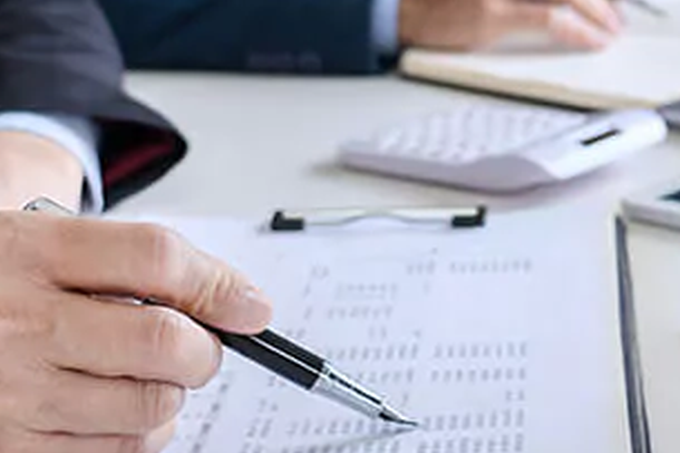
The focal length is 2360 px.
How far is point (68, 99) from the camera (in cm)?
102.5
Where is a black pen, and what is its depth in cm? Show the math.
Position in the image: (286, 355)
Edge pixels: (27, 204), (411, 427)
Apparent size = sqrt((411 - 27)^2 + (427 - 204)^2) = 444 px
Physical size ≈ 13.8 cm
Distance = focal length * physical size / apparent size = 2360 * 13.8 / 444 = 73.4 cm
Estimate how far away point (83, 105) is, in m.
1.02
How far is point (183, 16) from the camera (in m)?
1.27
